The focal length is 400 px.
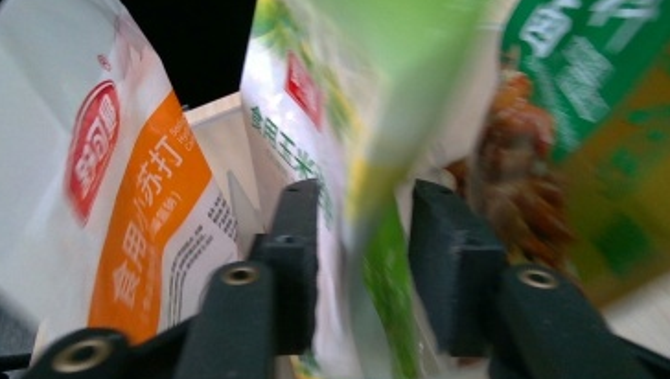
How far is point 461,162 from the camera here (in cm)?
26.3

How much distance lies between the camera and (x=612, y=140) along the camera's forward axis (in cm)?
11.3

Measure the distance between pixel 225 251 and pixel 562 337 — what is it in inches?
5.84

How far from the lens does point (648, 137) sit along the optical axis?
101mm

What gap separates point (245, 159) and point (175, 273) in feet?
0.294

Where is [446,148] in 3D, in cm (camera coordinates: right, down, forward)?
(7.3, -2.7, 26.3)

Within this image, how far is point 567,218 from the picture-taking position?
0.122 metres

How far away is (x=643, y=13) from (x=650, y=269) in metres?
0.075

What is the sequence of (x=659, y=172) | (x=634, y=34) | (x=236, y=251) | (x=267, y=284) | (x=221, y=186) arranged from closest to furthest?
(x=267, y=284), (x=659, y=172), (x=634, y=34), (x=236, y=251), (x=221, y=186)

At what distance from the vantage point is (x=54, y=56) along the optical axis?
0.108 m

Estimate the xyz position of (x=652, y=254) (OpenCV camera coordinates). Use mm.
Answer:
(72, 15, 92)

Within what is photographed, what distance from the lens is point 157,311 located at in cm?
13.6

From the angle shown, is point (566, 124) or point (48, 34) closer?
point (48, 34)

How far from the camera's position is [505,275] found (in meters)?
0.070

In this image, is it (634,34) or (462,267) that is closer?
(462,267)

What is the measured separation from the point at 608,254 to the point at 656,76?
4.8 centimetres

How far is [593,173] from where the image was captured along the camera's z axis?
0.383ft

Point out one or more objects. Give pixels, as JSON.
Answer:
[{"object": "light green bag", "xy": [350, 173]}]
